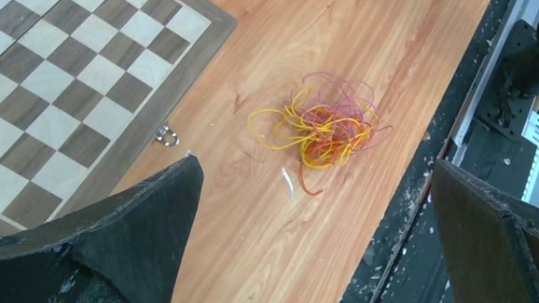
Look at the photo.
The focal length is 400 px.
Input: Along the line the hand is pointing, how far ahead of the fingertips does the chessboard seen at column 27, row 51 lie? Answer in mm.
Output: 190 millimeters.
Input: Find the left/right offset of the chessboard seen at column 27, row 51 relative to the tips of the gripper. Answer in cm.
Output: Left: 25.8 centimeters.
